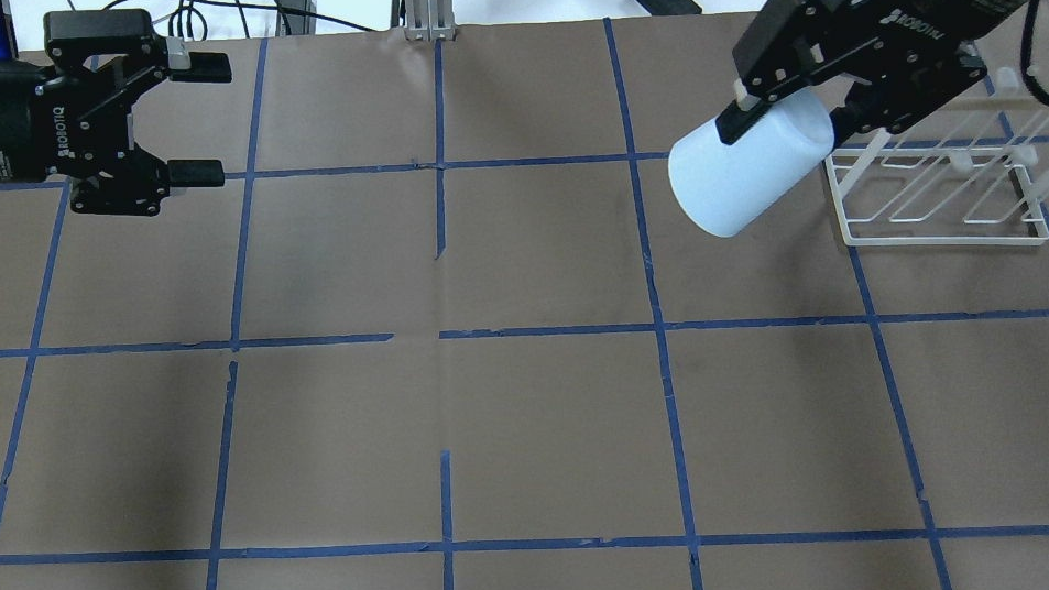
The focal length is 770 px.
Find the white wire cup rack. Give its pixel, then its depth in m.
(915, 197), 0.909 m
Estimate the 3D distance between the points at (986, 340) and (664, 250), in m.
0.357
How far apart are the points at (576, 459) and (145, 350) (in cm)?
50.7
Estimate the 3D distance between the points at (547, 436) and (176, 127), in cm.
64.6
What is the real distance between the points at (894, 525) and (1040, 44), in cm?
70.8
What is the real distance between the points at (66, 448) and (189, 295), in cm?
22.1
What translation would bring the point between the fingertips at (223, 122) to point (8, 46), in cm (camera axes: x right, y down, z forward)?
-13.9, -4.6, -1.5
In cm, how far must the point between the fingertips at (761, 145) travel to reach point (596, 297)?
39.6
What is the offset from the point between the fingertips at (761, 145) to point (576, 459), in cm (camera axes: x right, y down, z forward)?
-6.2, 25.1, 30.8
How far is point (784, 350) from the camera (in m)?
0.854
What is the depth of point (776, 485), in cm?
79.4
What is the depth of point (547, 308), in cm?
89.0
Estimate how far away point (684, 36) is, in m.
1.044
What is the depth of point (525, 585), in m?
0.766
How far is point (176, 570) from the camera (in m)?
0.791
